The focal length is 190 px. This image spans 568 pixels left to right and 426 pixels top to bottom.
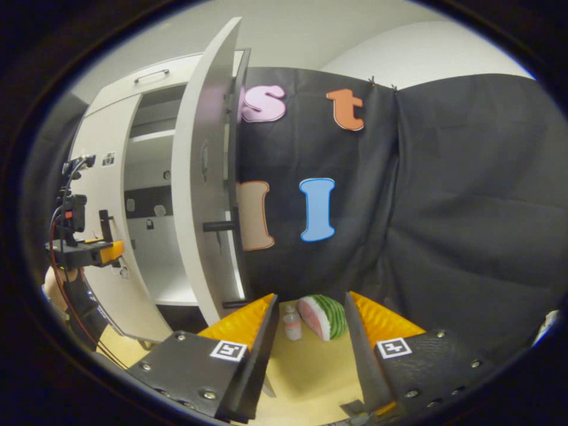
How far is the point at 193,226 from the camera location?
4.97 inches

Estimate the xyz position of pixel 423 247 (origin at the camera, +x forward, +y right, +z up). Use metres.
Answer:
(0.522, 0.481, -0.134)

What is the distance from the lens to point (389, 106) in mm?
650

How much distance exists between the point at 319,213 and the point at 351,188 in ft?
0.560

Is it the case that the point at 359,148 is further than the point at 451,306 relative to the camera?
Yes

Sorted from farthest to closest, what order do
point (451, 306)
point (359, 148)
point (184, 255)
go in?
point (359, 148)
point (451, 306)
point (184, 255)

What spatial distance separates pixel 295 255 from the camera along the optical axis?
0.693m

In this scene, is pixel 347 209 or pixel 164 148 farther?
pixel 347 209

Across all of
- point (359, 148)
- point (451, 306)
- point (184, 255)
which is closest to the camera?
point (184, 255)

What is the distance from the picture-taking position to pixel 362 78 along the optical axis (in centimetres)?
67.9

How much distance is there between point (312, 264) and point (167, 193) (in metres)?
0.618

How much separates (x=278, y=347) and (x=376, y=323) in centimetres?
64.4

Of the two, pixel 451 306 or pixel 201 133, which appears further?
pixel 451 306

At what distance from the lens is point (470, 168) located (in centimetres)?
35.7

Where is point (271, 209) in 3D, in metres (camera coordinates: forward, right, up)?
(0.643, -0.041, 0.015)

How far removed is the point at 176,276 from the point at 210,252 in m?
0.526

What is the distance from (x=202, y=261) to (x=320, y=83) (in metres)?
0.824

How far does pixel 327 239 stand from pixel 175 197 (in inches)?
25.05

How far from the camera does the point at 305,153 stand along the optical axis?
61.6 centimetres

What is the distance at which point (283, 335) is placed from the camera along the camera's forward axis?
1.895 feet

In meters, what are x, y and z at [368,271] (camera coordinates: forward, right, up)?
(0.760, 0.377, -0.304)

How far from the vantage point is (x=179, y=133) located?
0.114 m

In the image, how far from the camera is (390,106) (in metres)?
0.649
